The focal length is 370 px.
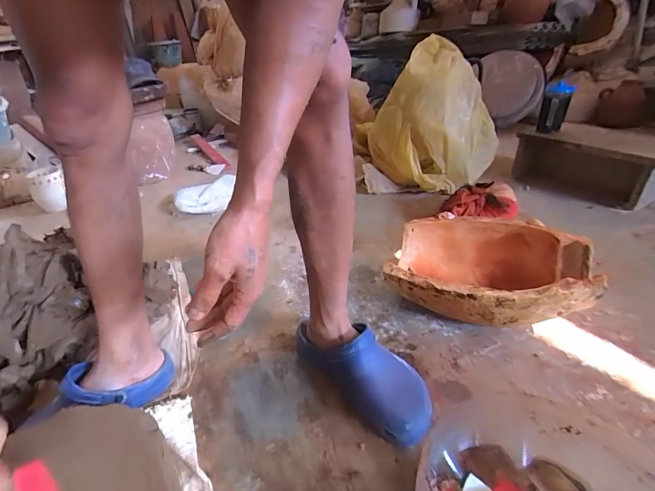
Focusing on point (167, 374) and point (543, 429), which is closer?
point (543, 429)

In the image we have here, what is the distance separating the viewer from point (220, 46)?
1.785m

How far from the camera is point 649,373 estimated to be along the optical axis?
64.6cm

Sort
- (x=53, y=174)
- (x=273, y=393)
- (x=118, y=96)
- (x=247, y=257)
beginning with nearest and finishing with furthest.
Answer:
(x=247, y=257)
(x=118, y=96)
(x=273, y=393)
(x=53, y=174)

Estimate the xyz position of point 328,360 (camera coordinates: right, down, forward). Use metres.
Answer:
(-0.001, 0.190, 0.611)

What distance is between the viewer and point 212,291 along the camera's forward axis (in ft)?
1.120

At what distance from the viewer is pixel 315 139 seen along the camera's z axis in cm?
45.1

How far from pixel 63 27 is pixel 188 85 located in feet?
7.003

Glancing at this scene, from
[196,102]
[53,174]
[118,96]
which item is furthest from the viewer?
[196,102]

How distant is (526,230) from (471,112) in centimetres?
50.5

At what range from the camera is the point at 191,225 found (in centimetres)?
121.0

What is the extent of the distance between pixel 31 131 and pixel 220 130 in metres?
1.052

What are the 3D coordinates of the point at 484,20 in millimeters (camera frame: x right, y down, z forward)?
(780, -1138, 1949)

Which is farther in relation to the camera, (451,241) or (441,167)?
(441,167)

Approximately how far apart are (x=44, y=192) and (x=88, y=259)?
109.8cm

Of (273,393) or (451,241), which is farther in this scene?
(451,241)

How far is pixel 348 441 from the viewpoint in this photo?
54.9 cm

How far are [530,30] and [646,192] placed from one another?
46.53 inches

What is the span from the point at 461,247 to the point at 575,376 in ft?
1.065

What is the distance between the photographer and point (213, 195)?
127.8 cm

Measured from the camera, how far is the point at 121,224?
0.522m

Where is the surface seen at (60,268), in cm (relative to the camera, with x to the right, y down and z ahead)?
(-50.9, 4.3, 64.8)

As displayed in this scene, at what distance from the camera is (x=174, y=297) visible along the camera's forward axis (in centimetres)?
85.0
